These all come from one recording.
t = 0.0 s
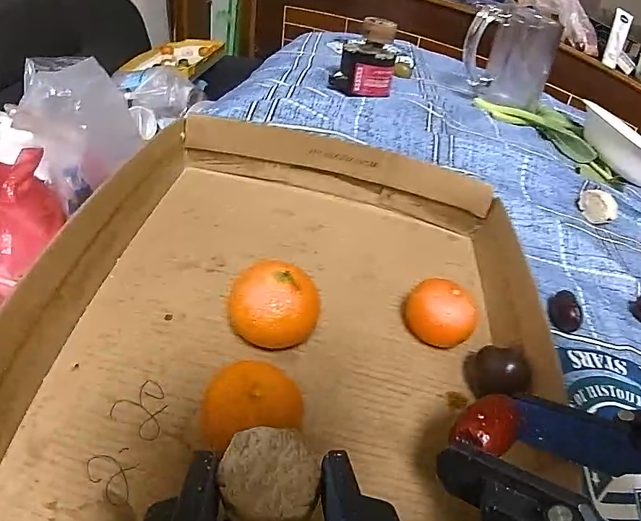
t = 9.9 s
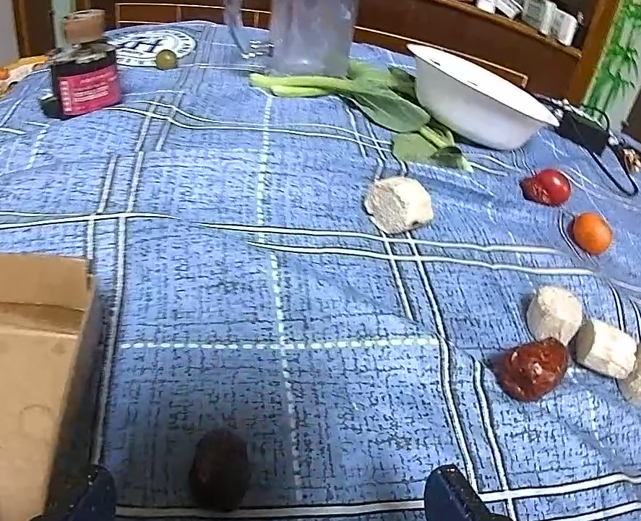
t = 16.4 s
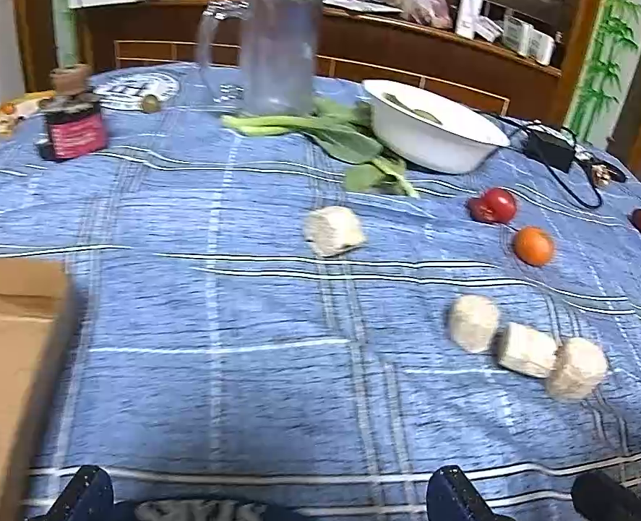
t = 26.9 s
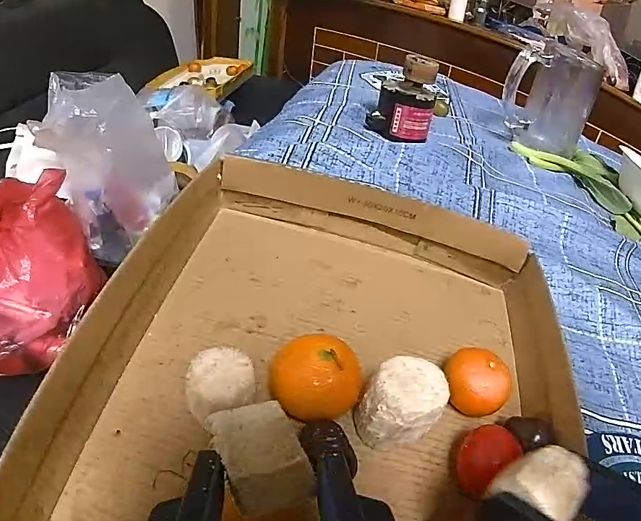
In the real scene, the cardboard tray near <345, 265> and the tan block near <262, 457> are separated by 6.6 inches, point to point.
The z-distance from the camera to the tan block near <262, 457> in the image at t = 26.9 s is 4.1 inches.
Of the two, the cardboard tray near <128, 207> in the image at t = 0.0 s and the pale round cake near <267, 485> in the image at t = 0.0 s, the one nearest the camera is the pale round cake.
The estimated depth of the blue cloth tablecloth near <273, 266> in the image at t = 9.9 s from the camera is 8.1 inches.
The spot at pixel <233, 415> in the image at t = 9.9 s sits 6.0 inches from the camera.
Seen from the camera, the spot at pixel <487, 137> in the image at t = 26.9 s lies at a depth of 20.0 inches.
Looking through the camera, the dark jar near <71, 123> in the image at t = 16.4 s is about 13.4 inches away.
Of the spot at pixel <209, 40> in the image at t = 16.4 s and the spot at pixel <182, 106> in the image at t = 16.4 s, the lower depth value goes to the spot at pixel <209, 40> in the image at t = 16.4 s.
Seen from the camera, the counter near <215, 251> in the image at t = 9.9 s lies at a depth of 8.1 inches.
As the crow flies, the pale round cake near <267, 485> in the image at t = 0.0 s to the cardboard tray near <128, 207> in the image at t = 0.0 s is 6.6 inches.
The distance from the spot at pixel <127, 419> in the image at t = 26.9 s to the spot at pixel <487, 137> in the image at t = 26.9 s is 19.7 inches.
